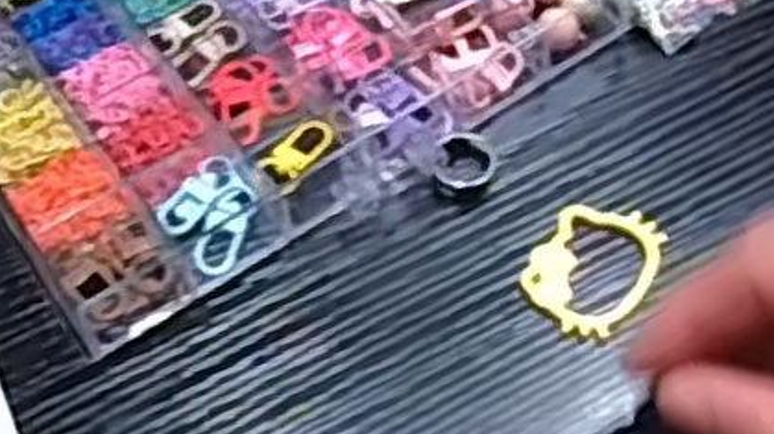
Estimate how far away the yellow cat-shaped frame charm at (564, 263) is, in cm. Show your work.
Edges: (641, 214), (558, 330)
Actual size ≈ 4.2 cm
Apparent size = √((641 − 558)² + (330 − 214)²) = 143 px
Focal length ≈ 1250 px
Depth = focal length × actual size / apparent size = 1250 × 4.2 / 143 = 36.7 cm
